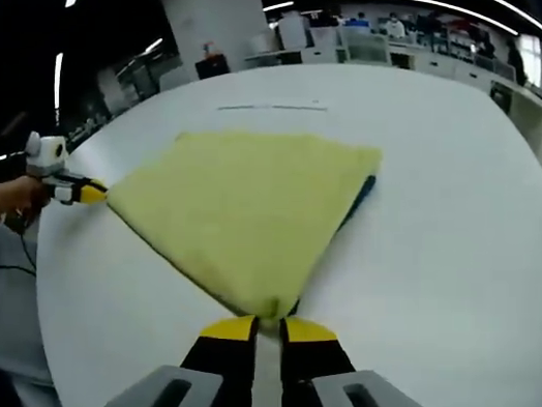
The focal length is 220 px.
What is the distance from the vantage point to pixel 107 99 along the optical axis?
364.9 cm

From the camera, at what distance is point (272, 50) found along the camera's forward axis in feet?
7.10

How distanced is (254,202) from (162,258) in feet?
0.33

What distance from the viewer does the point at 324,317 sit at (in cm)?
12.1

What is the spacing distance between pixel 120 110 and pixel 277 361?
574.5 centimetres

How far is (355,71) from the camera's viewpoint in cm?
60.7

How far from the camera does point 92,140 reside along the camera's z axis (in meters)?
1.03

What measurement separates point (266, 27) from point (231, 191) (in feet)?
11.80

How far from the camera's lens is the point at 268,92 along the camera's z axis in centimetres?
53.4

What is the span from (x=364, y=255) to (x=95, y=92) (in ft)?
19.15

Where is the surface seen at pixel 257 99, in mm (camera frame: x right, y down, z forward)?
(-33, -255, 497)

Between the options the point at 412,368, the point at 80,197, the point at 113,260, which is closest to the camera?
the point at 412,368

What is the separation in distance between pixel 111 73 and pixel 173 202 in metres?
5.72

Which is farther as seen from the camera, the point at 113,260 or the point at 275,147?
the point at 275,147

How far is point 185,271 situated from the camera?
0.543ft

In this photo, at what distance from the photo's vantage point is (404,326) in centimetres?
10.1

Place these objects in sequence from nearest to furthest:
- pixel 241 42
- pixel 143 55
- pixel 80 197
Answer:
pixel 80 197
pixel 241 42
pixel 143 55

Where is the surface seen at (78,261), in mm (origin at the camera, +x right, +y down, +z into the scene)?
(-267, 76, 209)

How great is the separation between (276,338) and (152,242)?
0.15 meters

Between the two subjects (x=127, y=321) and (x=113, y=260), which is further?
(x=113, y=260)

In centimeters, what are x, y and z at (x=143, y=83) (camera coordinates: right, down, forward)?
(-299.2, -292.2, 401.1)

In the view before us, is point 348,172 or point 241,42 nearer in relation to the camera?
point 348,172

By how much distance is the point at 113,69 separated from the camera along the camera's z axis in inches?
134.32
